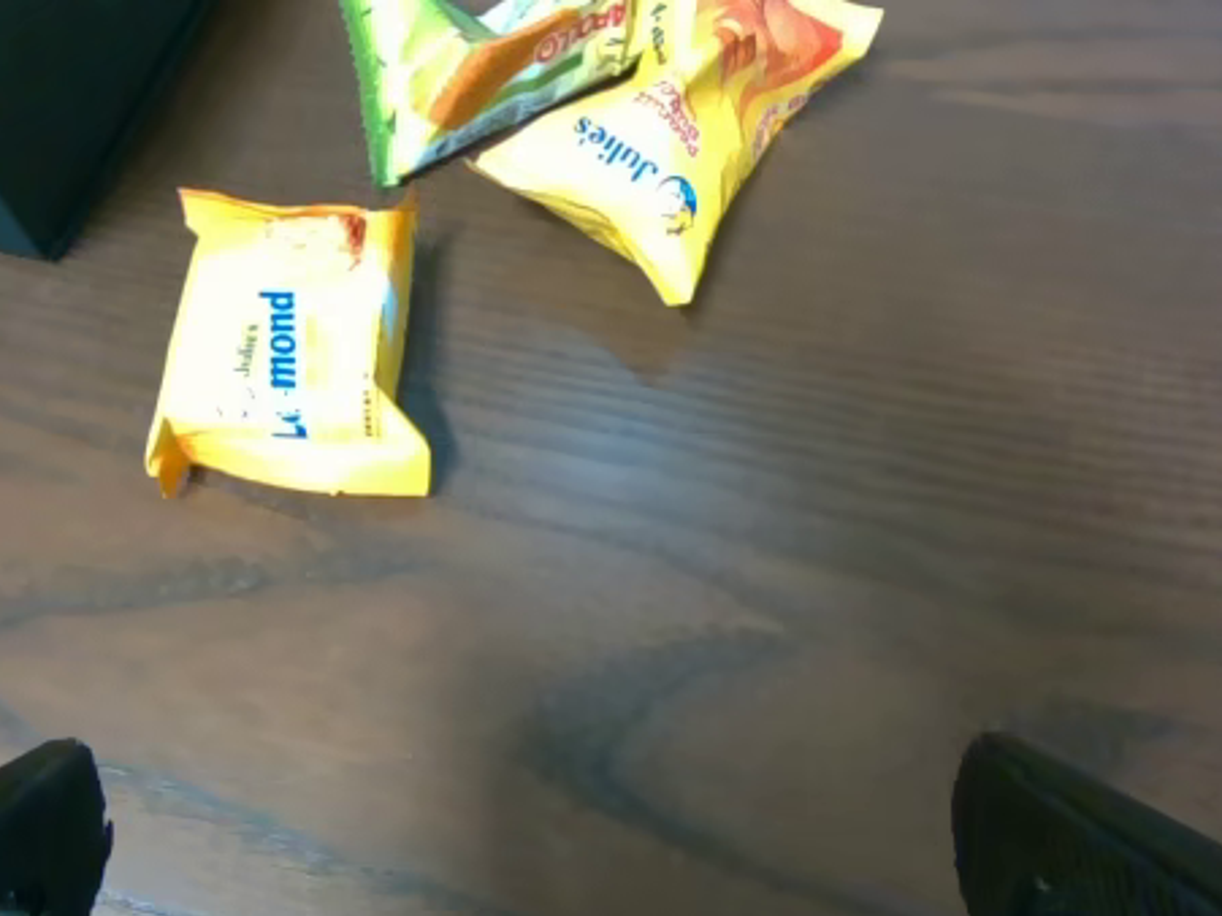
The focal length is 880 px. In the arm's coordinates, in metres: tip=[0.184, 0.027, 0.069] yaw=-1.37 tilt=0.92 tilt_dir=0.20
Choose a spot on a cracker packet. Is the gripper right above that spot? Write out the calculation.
Cracker packet: pixel (464, 71)
Spot straight below the gripper: (516, 871)
Error right in the picture ≈ -0.014 m
Error up in the picture ≈ 0.187 m
Picture right, in the arm's axes = (cos(yaw), sin(yaw)) = (cos(-1.37), sin(-1.37)) = (0.199, -0.980)
Picture up, in the arm's axes = (-sin(yaw), cos(yaw)) = (0.980, 0.199)
Move = error right · picture right + error up · picture up = -0.014 · (0.199, -0.980) + 0.187 · (0.980, 0.199) = (0.180, 0.051) m
Target = tip + move = (0.184, 0.027) + (0.180, 0.051) = (0.364, 0.078) m
Distance to move = √(0.180² + 0.051²) = 0.187 m
Lined up (within 0.02 m)? 0.187 ≥ 0.02, so no
